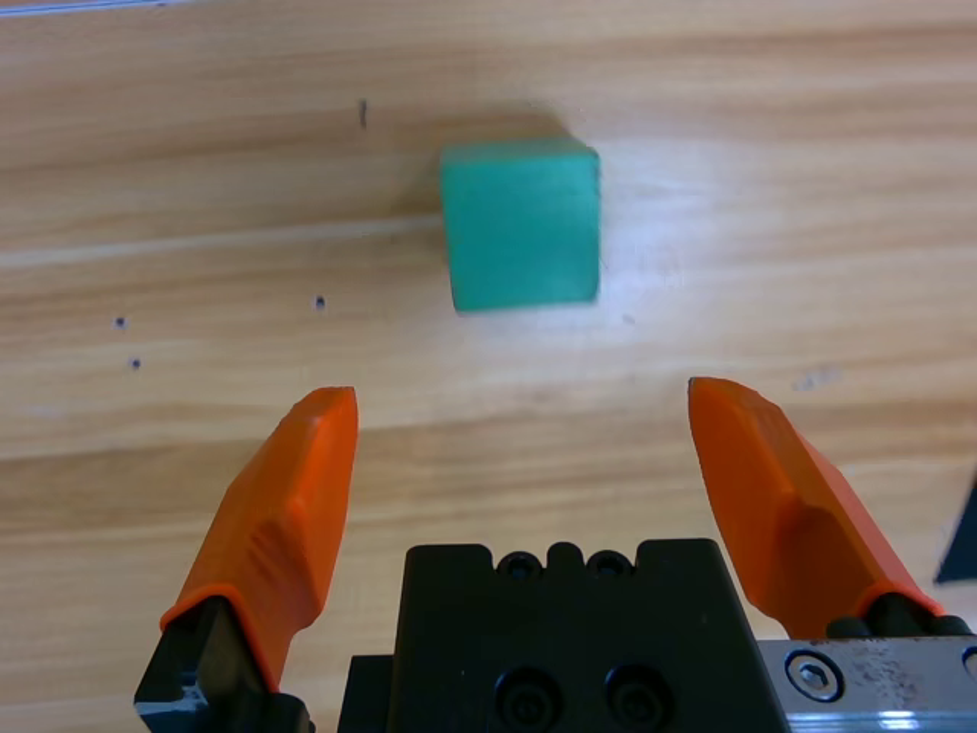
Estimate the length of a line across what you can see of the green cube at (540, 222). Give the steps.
Real size ~ 3.9 cm
Edge pixels: (447, 229), (599, 219)
Apparent size = sqrt((599 - 447)**2 + (229 - 219)**2) = 152 px
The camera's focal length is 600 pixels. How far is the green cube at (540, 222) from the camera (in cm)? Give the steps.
Distance from the camera = focal length * real size / apparent size = 600 * 3.9 / 152 = 15.4 cm
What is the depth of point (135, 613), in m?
0.267
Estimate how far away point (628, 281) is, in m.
0.207
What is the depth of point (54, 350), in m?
0.209
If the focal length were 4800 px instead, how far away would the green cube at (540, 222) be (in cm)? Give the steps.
Distance from the camera = focal length * real size / apparent size = 4800 * 3.9 / 152 = 123.2 cm
